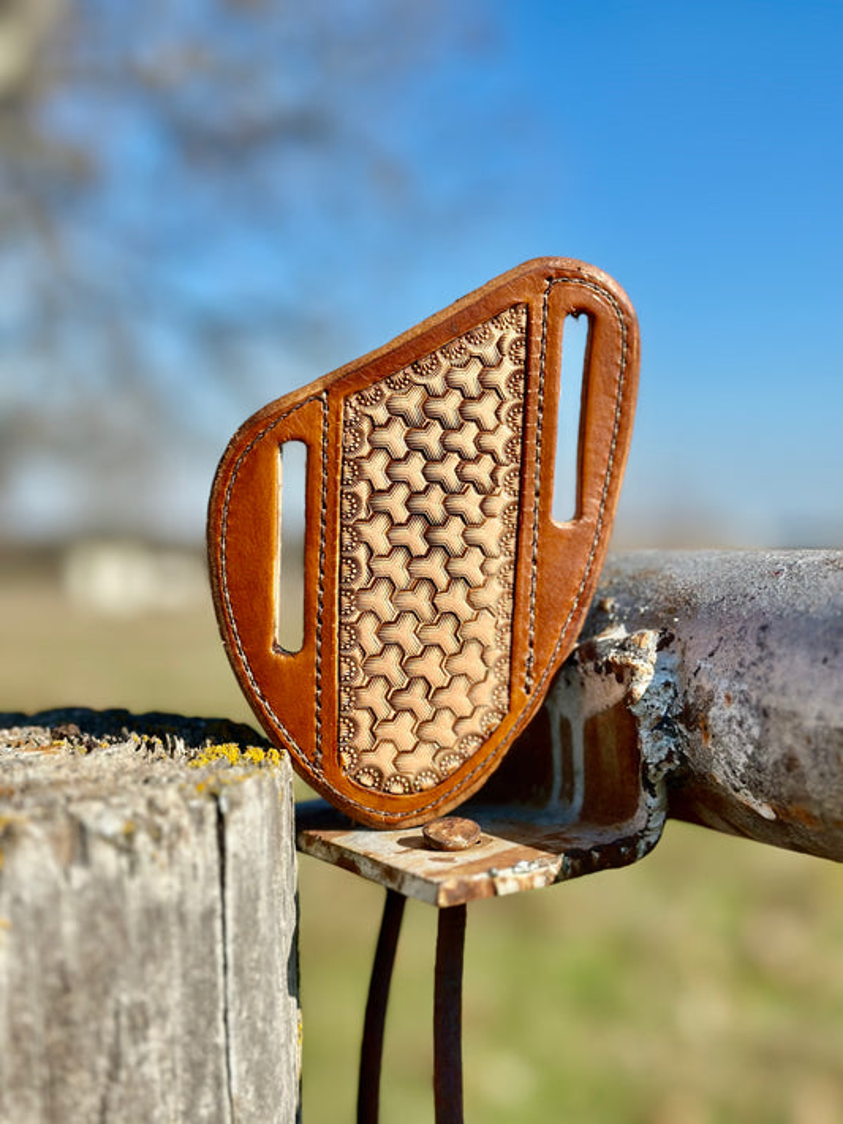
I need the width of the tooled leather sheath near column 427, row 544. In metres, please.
About 0.082 metres

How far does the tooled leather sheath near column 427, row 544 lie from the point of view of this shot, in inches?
About 12.5 inches

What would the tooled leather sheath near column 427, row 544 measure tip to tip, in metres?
About 0.122 metres

